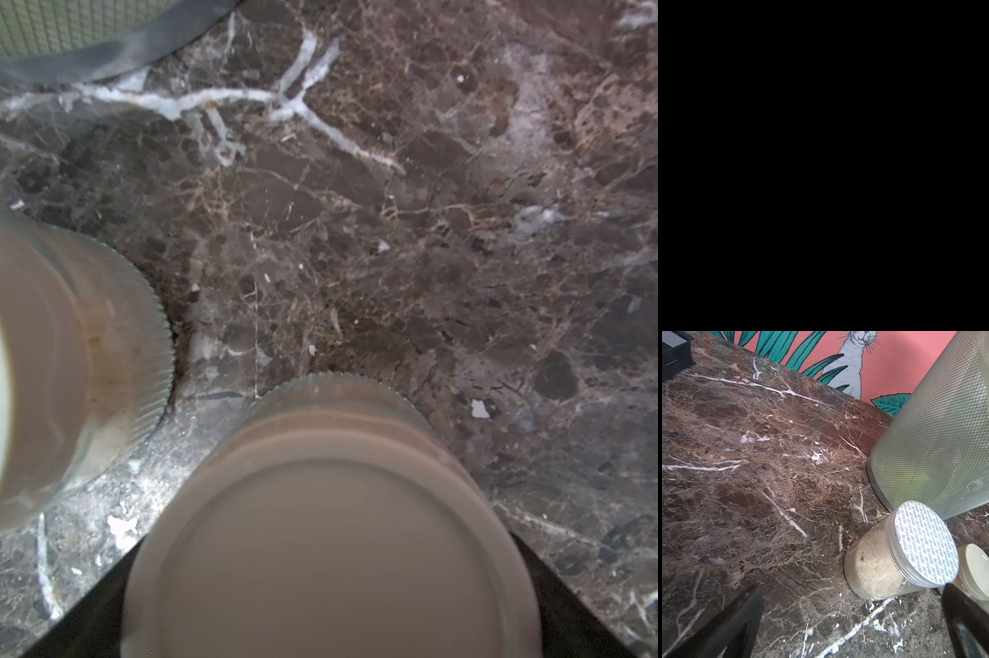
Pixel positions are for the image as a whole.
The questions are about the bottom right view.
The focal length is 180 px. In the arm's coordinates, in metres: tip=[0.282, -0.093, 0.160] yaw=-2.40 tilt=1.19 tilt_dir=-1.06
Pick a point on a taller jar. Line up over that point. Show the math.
Taller jar: pixel (905, 554)
Spot straight below the gripper: (783, 618)
Offset right in the image ≈ 0.070 m
Offset up in the image ≈ 0.039 m
Image right, in the arm's axes = (cos(yaw), sin(yaw)) = (cos(-2.40), sin(-2.40)) = (-0.737, -0.675)
Image up, in the arm's axes = (-sin(yaw), cos(yaw)) = (0.675, -0.737)
Move = offset right * image right + offset up * image up = 0.070 * (-0.737, -0.675) + 0.039 * (0.675, -0.737) = (-0.025, -0.076) m
Target = tip + move = (0.282, -0.093) + (-0.025, -0.076) = (0.257, -0.169) m
Distance to move = sqrt((-0.025)^2 + (-0.076)^2) = 0.080 m
Lined up before moving (within 0.02 m)? 0.080 >= 0.02, so no
